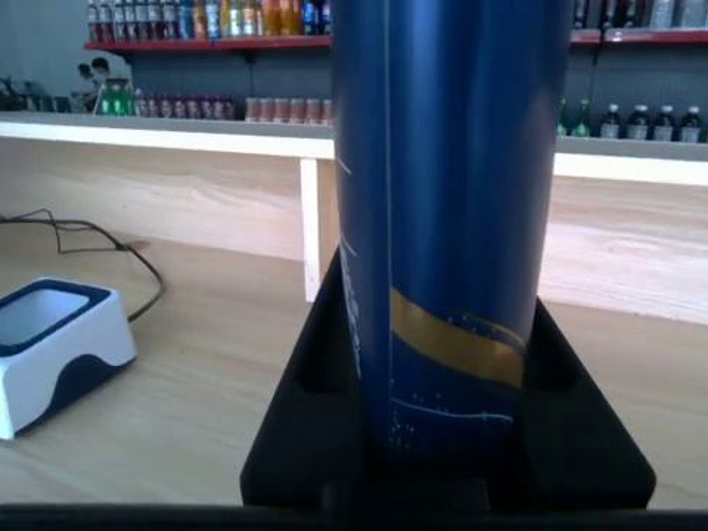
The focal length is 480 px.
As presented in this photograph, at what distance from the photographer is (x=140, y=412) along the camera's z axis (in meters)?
0.375

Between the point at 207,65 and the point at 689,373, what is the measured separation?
242.6 cm

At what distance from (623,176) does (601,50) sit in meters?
1.636

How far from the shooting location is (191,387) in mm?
401

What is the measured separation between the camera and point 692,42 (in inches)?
55.39

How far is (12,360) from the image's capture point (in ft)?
1.102

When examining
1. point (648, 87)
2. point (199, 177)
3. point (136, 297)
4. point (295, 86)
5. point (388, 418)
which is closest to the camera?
point (388, 418)

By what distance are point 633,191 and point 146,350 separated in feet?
1.585

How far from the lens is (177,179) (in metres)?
0.694

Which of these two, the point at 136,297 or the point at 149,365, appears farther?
the point at 136,297

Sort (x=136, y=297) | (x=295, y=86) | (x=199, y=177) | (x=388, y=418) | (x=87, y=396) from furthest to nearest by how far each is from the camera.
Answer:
(x=295, y=86) > (x=199, y=177) > (x=136, y=297) > (x=87, y=396) > (x=388, y=418)

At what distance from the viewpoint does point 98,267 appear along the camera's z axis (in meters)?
0.649

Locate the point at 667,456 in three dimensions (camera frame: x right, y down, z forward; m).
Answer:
(0.210, 0.128, 0.311)

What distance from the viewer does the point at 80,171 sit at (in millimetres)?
769

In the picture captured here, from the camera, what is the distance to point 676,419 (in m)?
0.344

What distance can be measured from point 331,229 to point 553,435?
478mm

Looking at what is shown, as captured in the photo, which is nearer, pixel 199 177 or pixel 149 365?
pixel 149 365

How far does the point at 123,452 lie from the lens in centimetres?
33.5

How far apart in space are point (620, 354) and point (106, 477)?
41.5cm

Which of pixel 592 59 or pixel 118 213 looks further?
pixel 592 59

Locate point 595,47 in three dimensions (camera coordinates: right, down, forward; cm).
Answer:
(87.1, -78.5, 169.5)

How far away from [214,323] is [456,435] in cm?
45.9

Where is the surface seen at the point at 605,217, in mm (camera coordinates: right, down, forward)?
(253, -48, 471)
